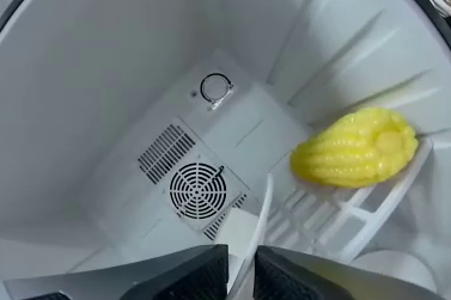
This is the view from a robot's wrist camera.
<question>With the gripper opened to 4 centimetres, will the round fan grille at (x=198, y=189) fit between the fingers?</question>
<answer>No.</answer>
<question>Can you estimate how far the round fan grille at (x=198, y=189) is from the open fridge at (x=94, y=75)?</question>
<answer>About 18.3 centimetres.</answer>
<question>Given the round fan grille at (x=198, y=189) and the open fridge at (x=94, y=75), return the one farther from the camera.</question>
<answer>The round fan grille.</answer>
